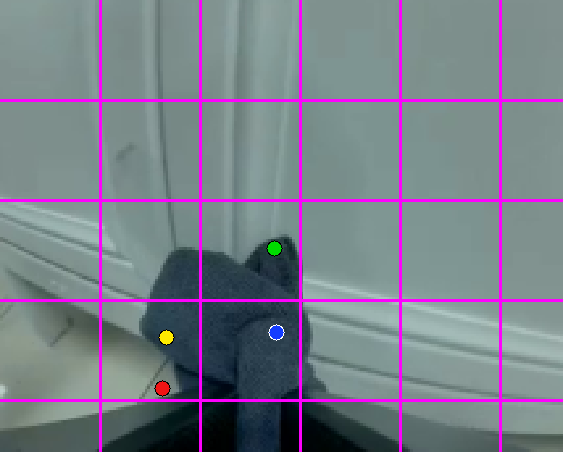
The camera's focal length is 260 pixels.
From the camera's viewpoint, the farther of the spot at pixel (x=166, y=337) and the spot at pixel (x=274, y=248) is the spot at pixel (x=274, y=248).
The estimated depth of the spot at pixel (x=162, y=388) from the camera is 12.6 inches.
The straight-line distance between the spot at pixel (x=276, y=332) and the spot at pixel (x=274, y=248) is 1.5 inches.
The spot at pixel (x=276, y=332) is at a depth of 3.8 inches.
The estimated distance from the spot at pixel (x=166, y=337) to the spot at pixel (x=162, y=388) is 12.6 inches.
